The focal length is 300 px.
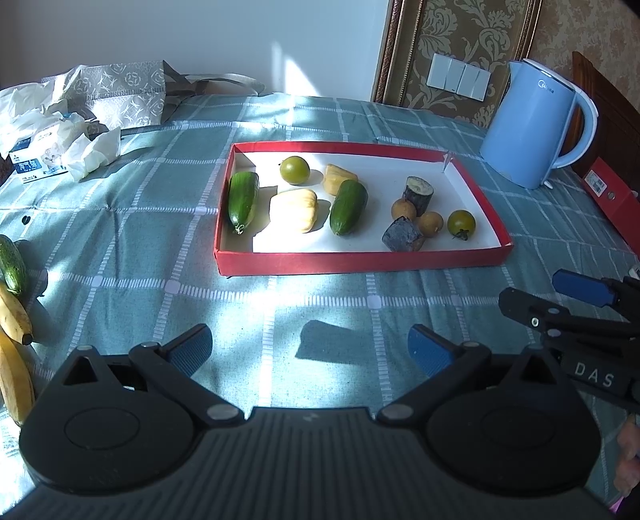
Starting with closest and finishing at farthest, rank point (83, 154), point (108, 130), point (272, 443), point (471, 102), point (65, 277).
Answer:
1. point (272, 443)
2. point (65, 277)
3. point (83, 154)
4. point (108, 130)
5. point (471, 102)

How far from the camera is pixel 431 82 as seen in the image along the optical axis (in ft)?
1.969

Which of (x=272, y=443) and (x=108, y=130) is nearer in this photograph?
(x=272, y=443)

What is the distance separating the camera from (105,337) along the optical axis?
205 millimetres

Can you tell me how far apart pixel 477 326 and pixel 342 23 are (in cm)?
69.7

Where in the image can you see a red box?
(612, 196)

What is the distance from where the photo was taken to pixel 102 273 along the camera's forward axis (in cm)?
24.6

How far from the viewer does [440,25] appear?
48.7cm

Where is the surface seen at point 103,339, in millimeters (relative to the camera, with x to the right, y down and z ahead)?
(-178, 74, 203)

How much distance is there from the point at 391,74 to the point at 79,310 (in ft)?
2.371

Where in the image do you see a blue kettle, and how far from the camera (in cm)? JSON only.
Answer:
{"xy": [536, 124], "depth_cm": 37.7}

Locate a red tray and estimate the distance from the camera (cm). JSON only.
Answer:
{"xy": [360, 262], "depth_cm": 26.4}

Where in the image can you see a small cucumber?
(12, 265)

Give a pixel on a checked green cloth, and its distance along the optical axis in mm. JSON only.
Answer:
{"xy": [140, 224], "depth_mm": 291}

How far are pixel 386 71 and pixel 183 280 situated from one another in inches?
24.42

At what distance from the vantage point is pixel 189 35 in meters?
0.554

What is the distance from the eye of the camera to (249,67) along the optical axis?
648 mm

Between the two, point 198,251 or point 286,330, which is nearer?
point 286,330

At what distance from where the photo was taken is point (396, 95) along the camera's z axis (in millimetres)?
630

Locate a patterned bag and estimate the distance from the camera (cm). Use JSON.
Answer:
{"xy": [133, 93], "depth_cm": 39.8}

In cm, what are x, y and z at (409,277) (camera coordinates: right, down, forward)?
(9.6, 2.3, 28.2)

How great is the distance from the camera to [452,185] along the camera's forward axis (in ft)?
1.296

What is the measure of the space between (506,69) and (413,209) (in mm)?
640
